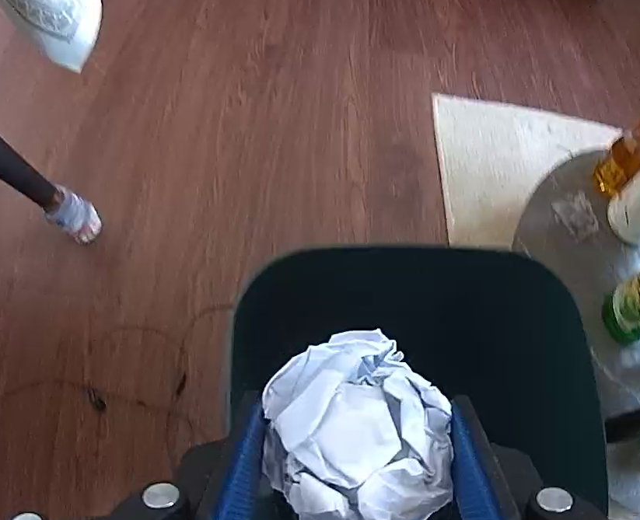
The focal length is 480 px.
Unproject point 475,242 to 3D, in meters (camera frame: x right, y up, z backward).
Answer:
(0.211, 0.026, -0.626)

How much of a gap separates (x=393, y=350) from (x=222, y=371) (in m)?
0.452

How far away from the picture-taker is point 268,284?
0.966 ft

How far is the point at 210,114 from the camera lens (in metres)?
0.718

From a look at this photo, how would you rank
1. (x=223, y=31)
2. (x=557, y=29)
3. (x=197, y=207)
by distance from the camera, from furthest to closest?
(x=557, y=29), (x=223, y=31), (x=197, y=207)

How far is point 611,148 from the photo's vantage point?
472 millimetres

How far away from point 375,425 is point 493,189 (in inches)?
24.96

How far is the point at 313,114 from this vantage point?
72.2cm

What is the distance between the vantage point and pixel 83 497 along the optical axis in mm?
464

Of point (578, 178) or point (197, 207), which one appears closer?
point (578, 178)

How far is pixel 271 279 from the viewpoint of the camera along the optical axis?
0.962ft

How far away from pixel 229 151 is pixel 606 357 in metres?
0.564

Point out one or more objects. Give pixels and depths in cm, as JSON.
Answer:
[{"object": "open dark green bin", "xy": [414, 315], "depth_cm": 39.3}, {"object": "crumpled white paper ball", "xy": [358, 441], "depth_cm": 9.8}]

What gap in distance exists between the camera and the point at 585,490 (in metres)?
0.246

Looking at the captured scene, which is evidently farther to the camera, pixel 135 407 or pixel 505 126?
pixel 505 126

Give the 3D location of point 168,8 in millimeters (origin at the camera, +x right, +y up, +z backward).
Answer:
(-320, 522, -858)

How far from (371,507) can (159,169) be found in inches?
25.87

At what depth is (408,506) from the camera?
92 mm
